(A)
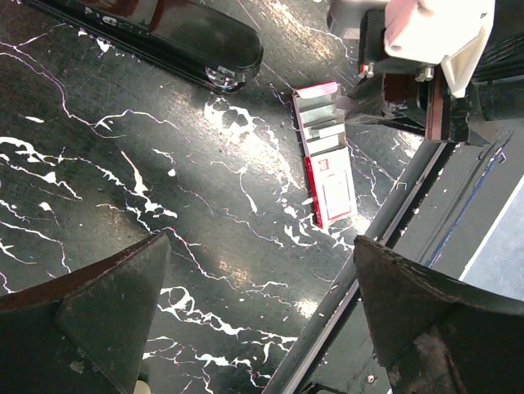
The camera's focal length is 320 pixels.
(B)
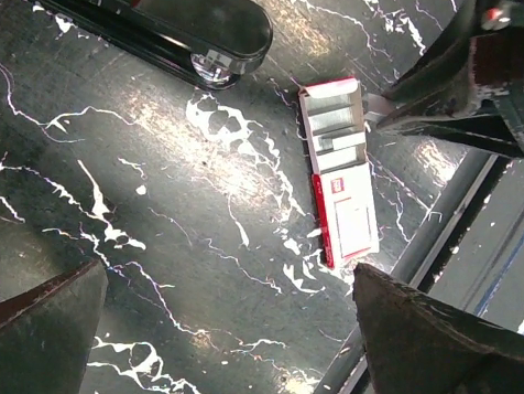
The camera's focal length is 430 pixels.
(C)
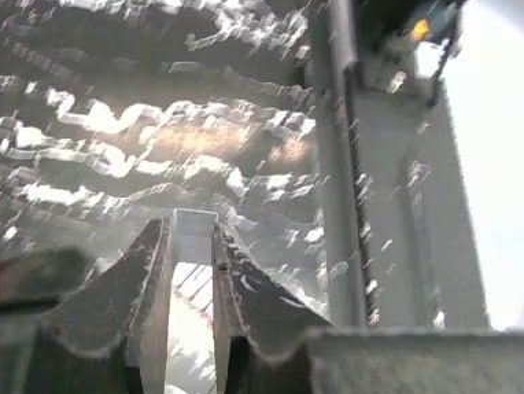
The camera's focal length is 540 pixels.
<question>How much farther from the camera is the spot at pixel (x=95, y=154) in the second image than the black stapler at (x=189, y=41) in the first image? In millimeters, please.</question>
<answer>62 mm.</answer>
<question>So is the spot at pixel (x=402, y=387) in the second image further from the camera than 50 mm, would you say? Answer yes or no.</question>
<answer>Yes.</answer>
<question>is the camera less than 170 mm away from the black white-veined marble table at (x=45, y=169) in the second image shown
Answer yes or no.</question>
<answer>No.</answer>
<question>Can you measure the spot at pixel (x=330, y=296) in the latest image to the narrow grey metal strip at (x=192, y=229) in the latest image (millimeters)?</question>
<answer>337 mm.</answer>
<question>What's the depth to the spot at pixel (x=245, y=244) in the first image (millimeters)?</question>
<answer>286 mm.</answer>
